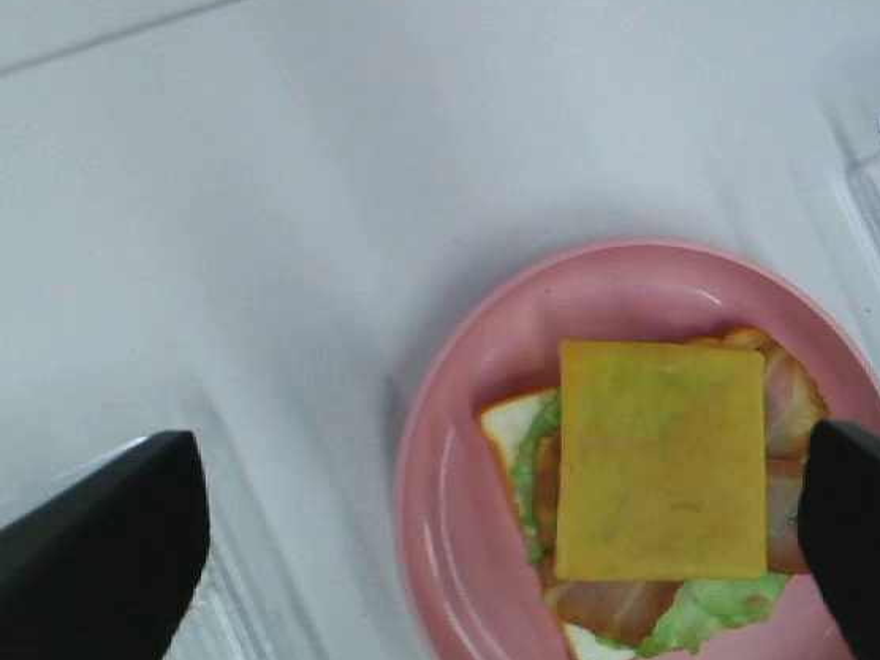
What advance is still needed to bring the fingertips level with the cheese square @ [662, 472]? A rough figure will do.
About 0.15 m, forward only.
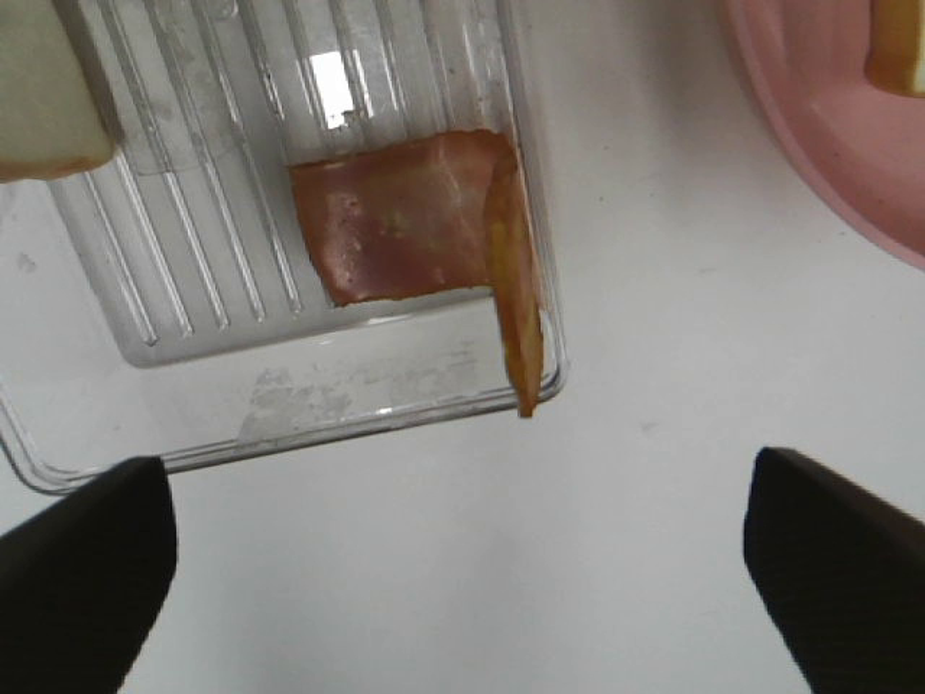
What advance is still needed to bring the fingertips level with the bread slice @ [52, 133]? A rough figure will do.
About 0.07 m, forward only.
